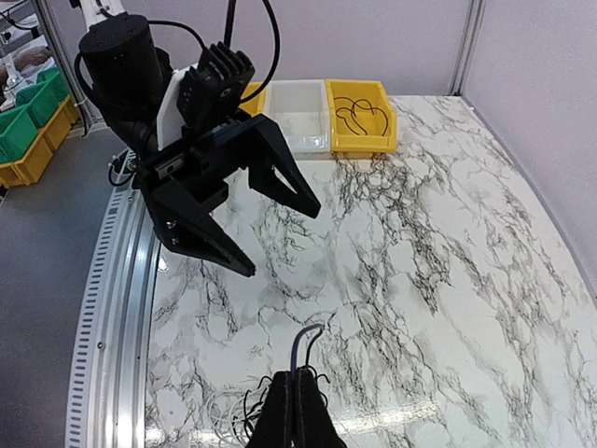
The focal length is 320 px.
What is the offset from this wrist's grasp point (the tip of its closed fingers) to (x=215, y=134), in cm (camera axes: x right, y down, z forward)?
(-5.5, -11.4, 12.7)

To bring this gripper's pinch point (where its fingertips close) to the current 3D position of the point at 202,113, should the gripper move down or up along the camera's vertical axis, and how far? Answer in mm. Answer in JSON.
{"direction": "up", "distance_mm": 114}

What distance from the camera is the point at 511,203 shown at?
0.506m

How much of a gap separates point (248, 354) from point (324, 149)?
362 millimetres

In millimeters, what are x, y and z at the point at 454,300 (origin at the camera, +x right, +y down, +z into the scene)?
(229, 109, 401)

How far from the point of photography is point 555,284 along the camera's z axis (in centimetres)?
39.6

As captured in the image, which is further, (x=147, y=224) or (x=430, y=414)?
(x=147, y=224)

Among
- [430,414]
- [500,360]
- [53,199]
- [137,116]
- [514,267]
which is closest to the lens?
[137,116]

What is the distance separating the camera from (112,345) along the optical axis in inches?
14.89

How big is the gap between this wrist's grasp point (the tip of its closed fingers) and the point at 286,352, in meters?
0.299

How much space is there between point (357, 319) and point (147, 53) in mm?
370

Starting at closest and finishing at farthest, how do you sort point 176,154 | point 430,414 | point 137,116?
point 176,154, point 137,116, point 430,414

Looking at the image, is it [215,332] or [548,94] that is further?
[548,94]

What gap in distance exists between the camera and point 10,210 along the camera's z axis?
1.820 feet

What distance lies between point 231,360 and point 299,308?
0.363ft

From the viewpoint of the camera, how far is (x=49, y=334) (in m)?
0.383

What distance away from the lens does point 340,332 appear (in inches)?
15.18

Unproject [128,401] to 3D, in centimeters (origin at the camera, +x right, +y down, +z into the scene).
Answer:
(-20.8, 23.0, 33.1)

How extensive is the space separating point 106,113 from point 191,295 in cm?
26.9

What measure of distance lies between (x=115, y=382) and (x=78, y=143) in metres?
0.617

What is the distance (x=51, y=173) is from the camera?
2.042 feet

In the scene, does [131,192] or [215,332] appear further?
[131,192]

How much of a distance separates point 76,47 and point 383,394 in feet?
3.011

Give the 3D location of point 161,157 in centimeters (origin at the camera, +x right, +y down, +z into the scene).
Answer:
(-8.8, -4.4, 20.5)

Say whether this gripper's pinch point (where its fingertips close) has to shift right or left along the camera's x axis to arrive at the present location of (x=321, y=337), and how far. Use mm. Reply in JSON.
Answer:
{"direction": "right", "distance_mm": 37}

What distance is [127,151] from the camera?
644mm

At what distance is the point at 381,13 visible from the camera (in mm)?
629
